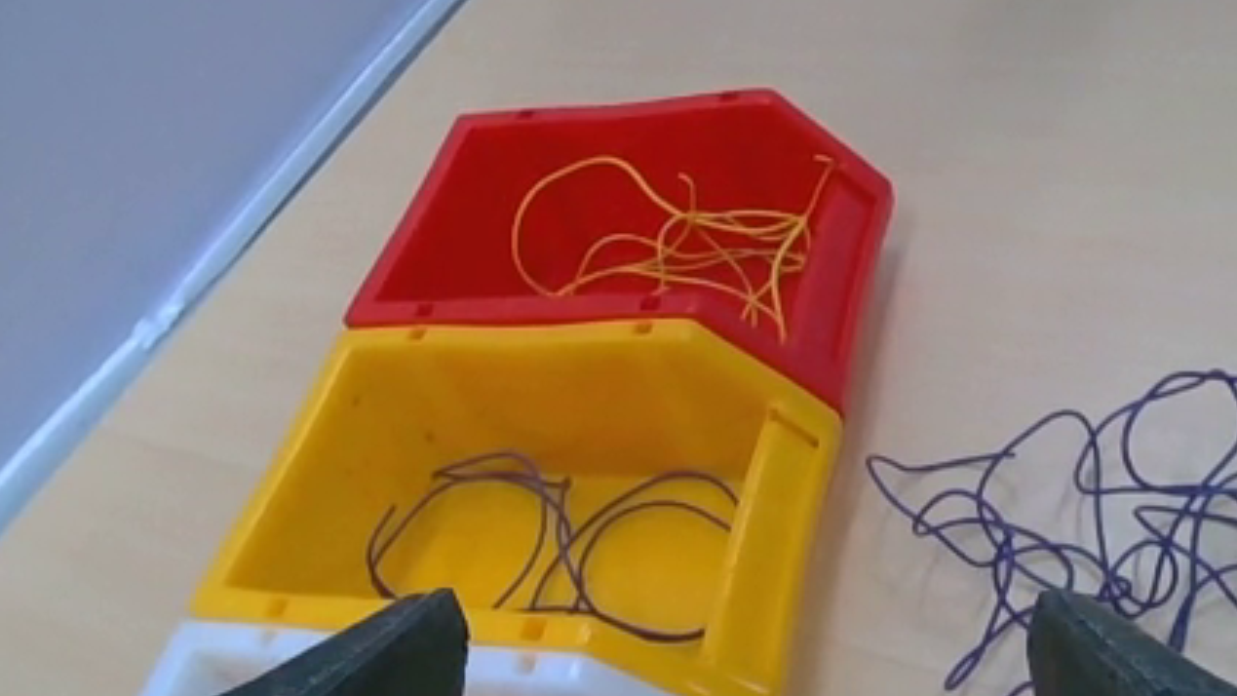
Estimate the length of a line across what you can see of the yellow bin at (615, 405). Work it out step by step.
Physical size: about 17.9 cm
Edge pixels: (286, 437), (811, 543)
Size in pixels = sqrt((811 - 286)^2 + (543 - 437)^2) = 536 px
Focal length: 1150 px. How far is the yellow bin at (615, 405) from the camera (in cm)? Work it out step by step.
Depth = focal length * physical size / size in pixels = 1150 * 17.9 / 536 = 38.4 cm
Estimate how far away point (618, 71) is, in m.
0.61
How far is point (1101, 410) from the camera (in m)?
0.41
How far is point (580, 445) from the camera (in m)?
0.42
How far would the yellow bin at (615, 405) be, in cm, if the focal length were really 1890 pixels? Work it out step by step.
Depth = focal length * physical size / size in pixels = 1890 * 17.9 / 536 = 63.1 cm
